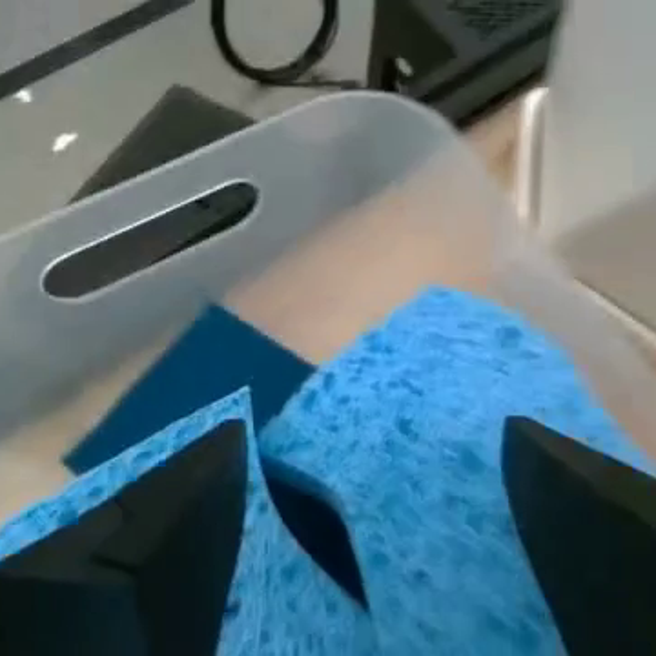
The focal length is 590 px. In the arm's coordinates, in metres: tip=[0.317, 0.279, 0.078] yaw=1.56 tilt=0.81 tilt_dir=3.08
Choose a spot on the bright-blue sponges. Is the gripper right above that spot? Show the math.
Bright-blue sponges: pixel (440, 420)
Going straight down, the gripper lands at: (362, 457)
Offset right in the image ≈ 0.016 m
Offset up in the image ≈ 0.007 m
Image right, in the arm's axes = (cos(yaw), sin(yaw)) = (cos(1.56), sin(1.56)) = (0.011, 1.000)
Image up, in the arm's axes = (-sin(yaw), cos(yaw)) = (-1.000, 0.011)
Move = offset right * image right + offset up * image up = 0.016 * (0.011, 1.000) + 0.007 * (-1.000, 0.011) = (-0.007, 0.016) m
New position = tip + move = (0.317, 0.279) + (-0.007, 0.016) = (0.310, 0.295) m
Distance to move = sqrt((-0.007)^2 + 0.016^2) = 0.017 m
Lined up (within 0.02 m)? 0.017 < 0.02, so yes
